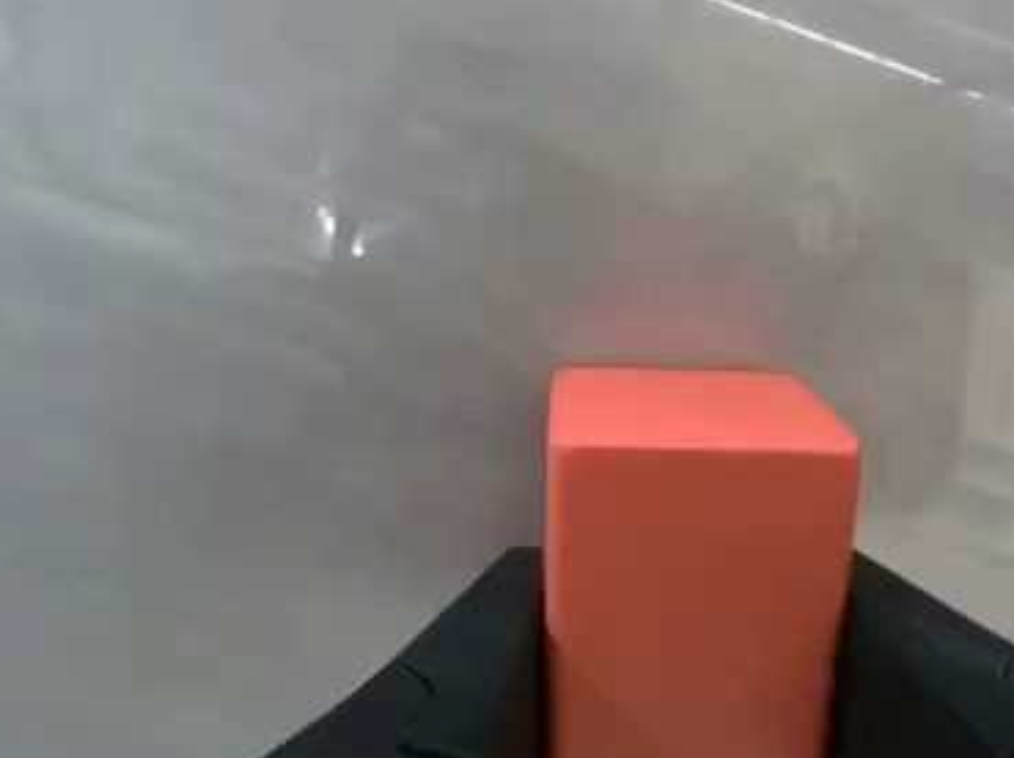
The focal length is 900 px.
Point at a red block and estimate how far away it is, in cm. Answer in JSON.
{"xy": [704, 460], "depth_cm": 8.1}
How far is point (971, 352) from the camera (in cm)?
10.6
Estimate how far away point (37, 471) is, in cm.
10.6
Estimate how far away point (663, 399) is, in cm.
9.4
